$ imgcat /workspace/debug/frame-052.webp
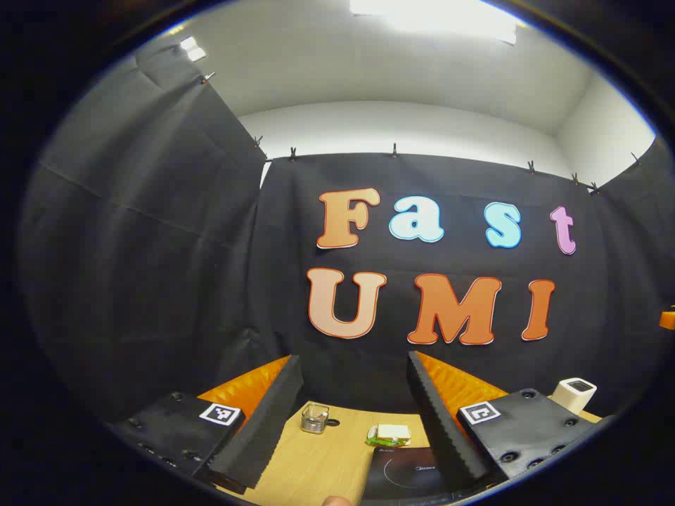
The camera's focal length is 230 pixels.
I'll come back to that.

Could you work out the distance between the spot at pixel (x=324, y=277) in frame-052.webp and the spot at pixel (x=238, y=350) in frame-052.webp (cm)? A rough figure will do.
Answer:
51 cm
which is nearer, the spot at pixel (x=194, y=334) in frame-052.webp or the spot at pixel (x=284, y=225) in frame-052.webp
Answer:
the spot at pixel (x=194, y=334) in frame-052.webp
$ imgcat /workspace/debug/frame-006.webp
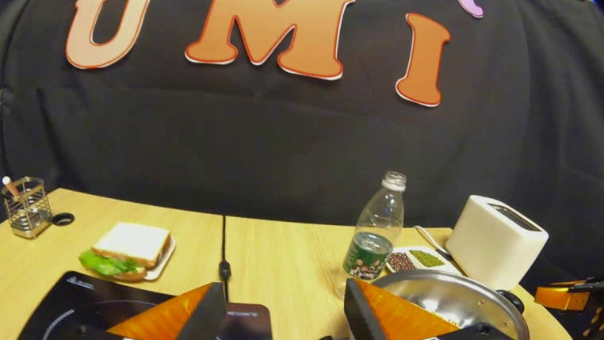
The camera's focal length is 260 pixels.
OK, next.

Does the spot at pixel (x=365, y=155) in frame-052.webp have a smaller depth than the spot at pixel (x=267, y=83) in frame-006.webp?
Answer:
no
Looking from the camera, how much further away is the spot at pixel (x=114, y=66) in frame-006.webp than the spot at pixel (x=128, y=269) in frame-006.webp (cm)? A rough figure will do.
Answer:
17 cm
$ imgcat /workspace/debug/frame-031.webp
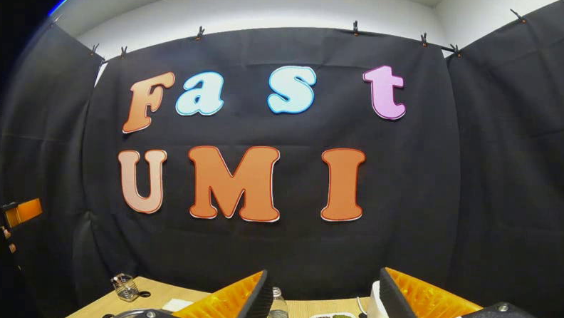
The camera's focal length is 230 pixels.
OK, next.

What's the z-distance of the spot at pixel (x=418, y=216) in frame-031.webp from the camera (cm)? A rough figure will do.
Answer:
78 cm
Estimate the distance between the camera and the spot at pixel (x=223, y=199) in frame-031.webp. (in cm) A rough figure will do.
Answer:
83 cm
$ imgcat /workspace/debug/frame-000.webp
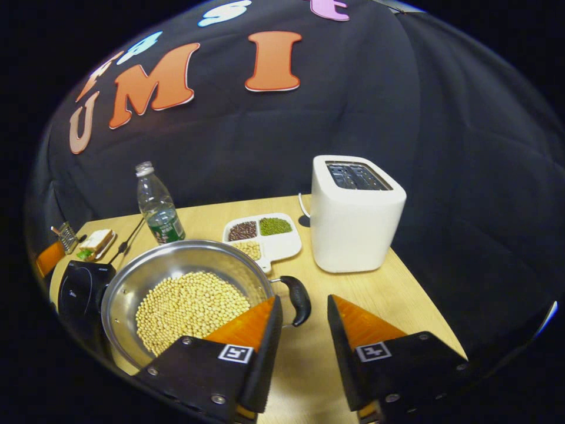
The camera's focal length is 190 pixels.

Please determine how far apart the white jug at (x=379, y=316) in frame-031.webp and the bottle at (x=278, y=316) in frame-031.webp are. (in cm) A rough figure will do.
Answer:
26 cm
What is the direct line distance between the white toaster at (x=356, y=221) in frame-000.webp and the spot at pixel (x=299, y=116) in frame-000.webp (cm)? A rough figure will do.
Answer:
45 cm
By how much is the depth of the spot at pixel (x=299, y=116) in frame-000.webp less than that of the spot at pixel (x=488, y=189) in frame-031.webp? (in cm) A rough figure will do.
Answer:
10 cm
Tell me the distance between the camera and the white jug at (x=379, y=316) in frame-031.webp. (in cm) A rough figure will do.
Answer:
40 cm
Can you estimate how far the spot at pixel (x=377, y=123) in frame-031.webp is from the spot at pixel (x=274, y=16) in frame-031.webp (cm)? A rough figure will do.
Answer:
101 cm
